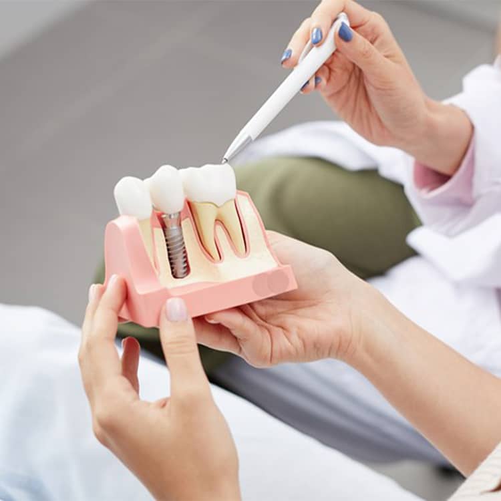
The dental implant screw is at a depth of 70.1 centimeters.
As for the white pen and the surface at (499, 313), the farther away is the surface at (499, 313).
Taking depth into account, the dental implant screw seen at (176, 245) and the white pen seen at (286, 89) are 12.1 centimeters apart.
The camera sees the dental model seen at (190, 244) at a depth of 71.7 centimeters.
As far as I can tell, the surface at (350, 196) is 102.6 centimeters from the camera.
The photo places the surface at (433, 397) at a depth of 74.4 centimeters.
In this image, the depth of the surface at (347, 42) is roughly 79.3 centimeters.
